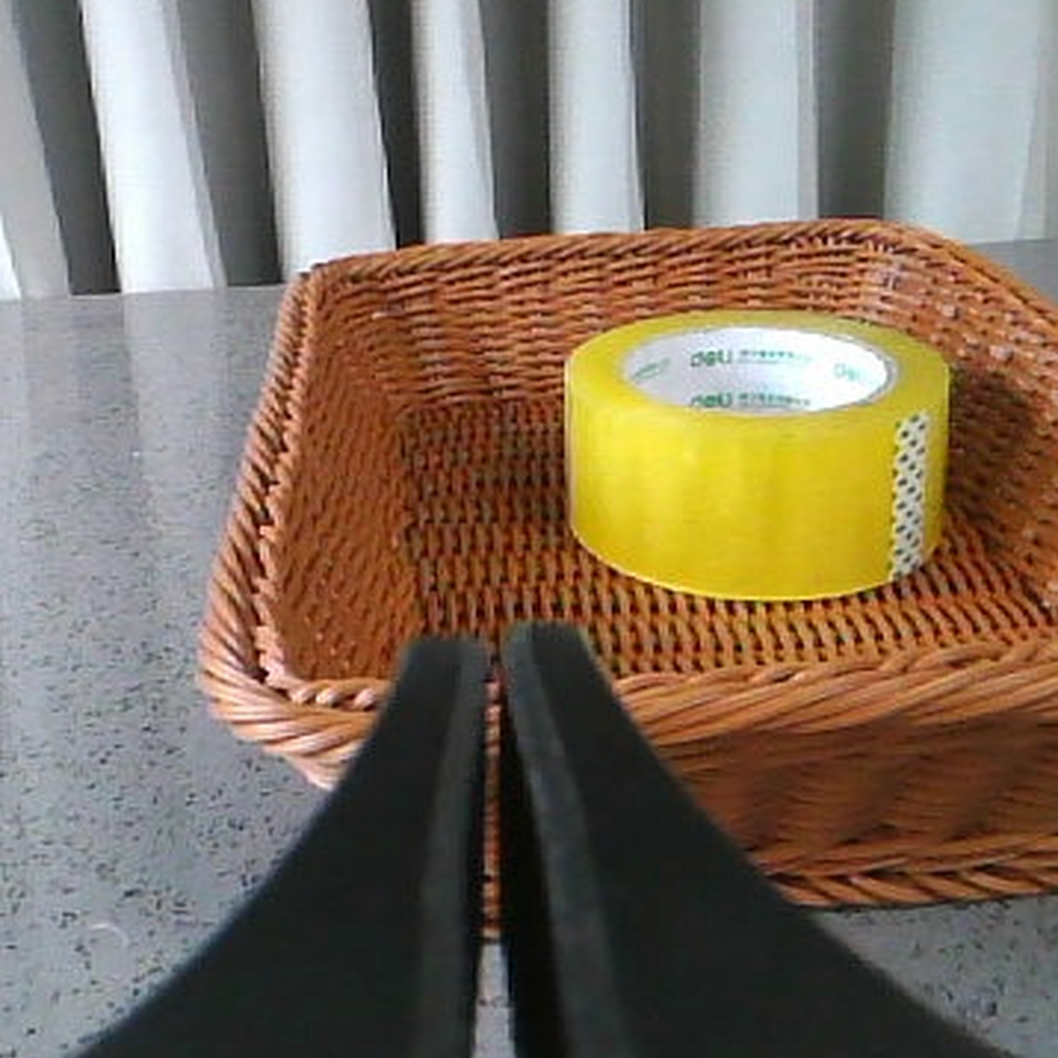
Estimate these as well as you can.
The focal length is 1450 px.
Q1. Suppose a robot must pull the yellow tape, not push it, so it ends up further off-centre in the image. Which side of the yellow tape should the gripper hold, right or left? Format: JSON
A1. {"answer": "right"}

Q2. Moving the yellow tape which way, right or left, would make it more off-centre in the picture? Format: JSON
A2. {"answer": "right"}

